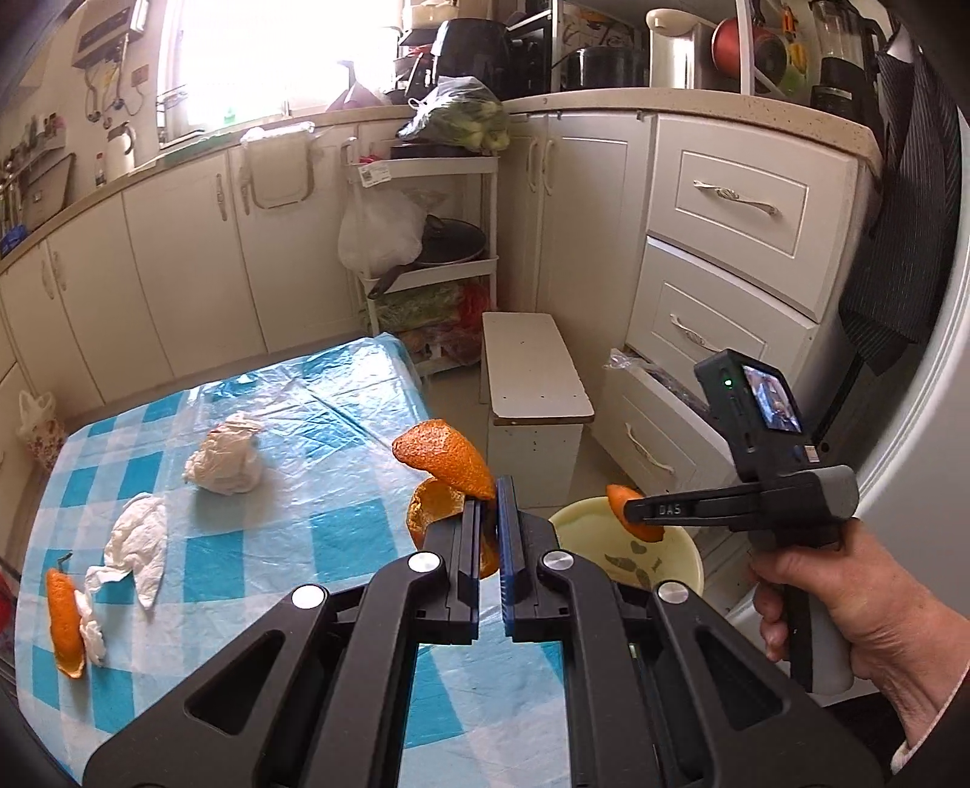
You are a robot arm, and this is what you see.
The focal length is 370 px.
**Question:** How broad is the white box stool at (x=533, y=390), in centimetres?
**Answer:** about 17.2 centimetres

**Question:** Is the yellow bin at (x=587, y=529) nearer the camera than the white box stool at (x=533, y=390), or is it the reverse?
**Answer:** the yellow bin

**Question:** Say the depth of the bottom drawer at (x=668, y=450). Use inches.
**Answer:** about 23.0 inches

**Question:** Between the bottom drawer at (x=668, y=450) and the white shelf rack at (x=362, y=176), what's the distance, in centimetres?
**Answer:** about 78.5 centimetres

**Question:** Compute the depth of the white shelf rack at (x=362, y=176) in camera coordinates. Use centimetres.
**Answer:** about 64.4 centimetres

